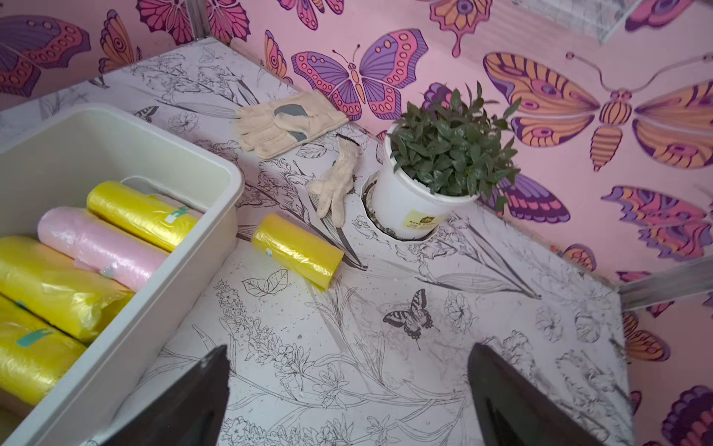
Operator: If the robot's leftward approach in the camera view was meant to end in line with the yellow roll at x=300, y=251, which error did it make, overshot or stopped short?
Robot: Stopped short.
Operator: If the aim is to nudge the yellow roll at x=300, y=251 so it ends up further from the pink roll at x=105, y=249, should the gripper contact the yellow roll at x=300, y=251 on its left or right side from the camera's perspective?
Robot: Left.
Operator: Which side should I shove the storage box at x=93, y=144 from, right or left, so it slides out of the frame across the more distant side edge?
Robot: Left.
